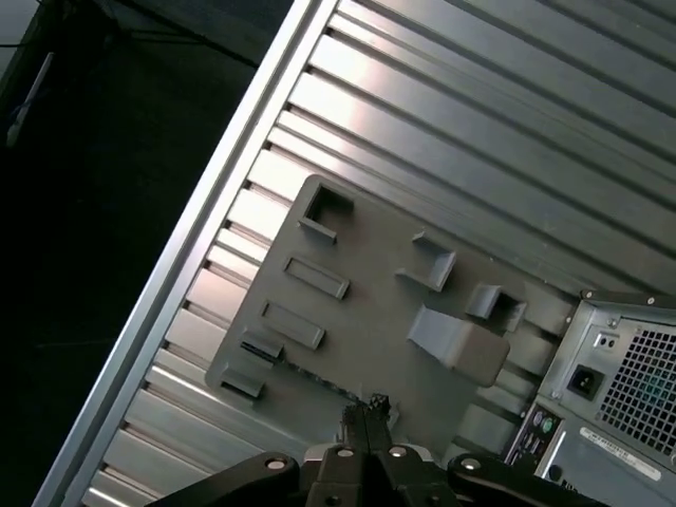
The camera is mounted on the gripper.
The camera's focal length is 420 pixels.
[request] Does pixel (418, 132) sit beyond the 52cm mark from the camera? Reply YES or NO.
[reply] NO
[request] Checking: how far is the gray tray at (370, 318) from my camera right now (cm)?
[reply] The camera is 36.6cm from the gray tray at (370, 318).
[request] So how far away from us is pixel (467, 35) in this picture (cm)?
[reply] It's 38.3cm away.
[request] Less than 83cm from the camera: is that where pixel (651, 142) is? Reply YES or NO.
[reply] YES
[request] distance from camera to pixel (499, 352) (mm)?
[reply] 228mm from the camera.
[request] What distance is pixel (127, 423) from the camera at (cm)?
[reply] Somewhere near 36.8cm.
